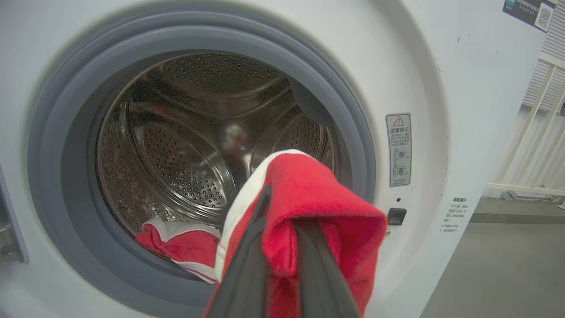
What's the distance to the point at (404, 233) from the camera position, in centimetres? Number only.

26.3

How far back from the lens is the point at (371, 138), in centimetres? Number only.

21.1

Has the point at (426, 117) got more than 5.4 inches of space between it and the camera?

yes

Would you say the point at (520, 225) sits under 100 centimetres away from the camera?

no

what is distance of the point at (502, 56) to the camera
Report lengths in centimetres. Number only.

17.4

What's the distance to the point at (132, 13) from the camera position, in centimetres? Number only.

14.5

